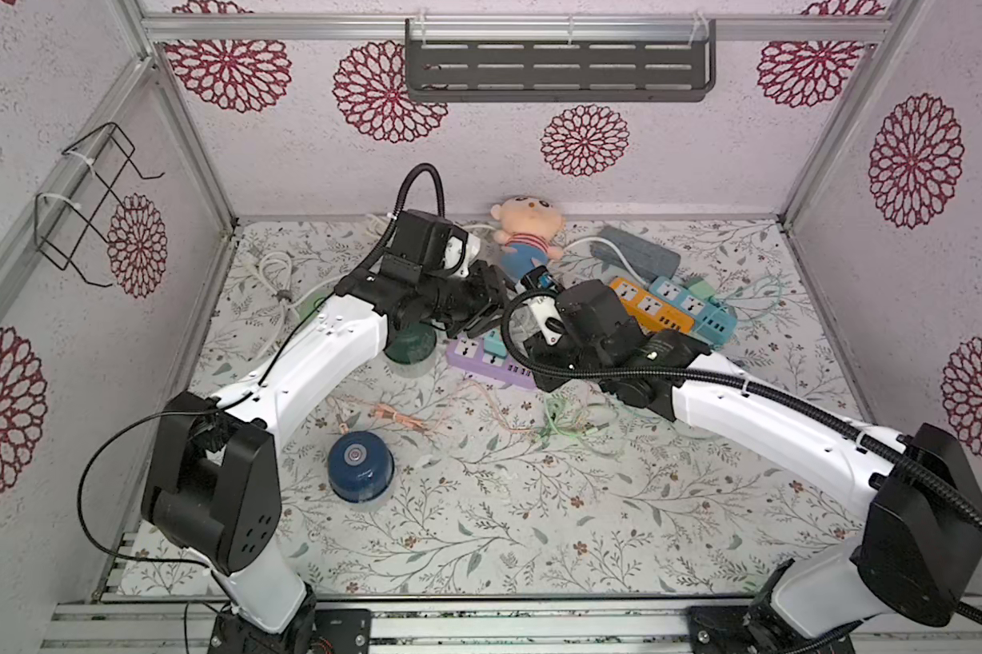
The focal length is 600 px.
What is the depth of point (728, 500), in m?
0.875
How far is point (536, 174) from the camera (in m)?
1.216
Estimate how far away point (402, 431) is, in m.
0.940
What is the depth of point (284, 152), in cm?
114.8
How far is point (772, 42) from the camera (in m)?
0.994
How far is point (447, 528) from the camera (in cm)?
85.1
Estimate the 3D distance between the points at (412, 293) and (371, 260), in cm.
8.2
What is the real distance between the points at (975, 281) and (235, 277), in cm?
120.2
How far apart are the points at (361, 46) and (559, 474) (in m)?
0.759
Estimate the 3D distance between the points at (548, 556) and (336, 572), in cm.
29.1
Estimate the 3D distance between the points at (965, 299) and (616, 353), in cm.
59.2
